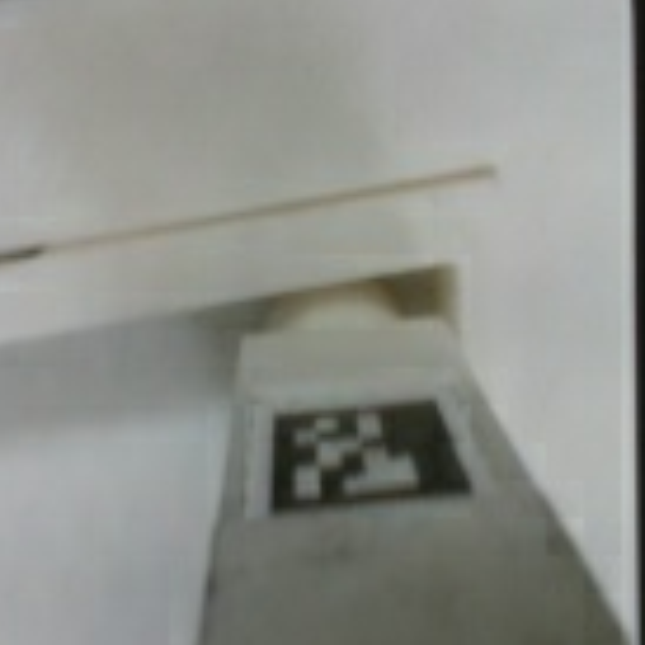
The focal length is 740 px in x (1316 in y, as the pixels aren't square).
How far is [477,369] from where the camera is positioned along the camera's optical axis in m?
0.115

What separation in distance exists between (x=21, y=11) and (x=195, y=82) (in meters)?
0.025

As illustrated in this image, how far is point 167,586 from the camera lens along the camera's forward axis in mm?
146

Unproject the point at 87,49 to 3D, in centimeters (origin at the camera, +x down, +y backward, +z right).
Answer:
(-2.2, -10.9, -3.4)

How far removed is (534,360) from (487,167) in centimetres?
1.8

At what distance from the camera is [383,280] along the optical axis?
0.383 ft

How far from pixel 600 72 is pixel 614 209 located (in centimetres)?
1.2

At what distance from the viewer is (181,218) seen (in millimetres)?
112

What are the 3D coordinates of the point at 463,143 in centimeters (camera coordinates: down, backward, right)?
(-1.5, -11.1, 2.1)

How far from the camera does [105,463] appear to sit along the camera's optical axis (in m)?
0.143

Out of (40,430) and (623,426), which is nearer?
(623,426)

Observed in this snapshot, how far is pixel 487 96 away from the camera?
4.33 inches

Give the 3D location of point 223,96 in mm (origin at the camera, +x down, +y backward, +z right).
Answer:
(-19, -110, -14)

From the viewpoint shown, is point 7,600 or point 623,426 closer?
point 623,426

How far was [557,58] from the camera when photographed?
0.110 metres

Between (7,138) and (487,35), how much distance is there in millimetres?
71

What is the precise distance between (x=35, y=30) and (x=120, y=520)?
0.058 m

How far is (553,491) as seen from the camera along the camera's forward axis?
0.117 m

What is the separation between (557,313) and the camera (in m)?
0.114

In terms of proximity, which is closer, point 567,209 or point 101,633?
point 567,209
